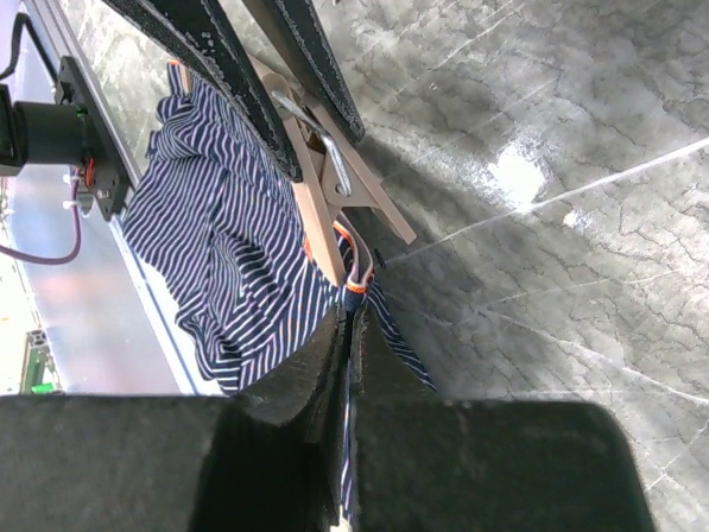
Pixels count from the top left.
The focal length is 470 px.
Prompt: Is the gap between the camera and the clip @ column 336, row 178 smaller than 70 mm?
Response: No

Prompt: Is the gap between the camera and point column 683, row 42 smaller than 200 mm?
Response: Yes

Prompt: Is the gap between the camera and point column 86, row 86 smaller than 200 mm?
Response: No

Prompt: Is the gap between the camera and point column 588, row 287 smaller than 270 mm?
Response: Yes

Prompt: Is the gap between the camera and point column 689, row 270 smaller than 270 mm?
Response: Yes

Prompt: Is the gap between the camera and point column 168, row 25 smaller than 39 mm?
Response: No

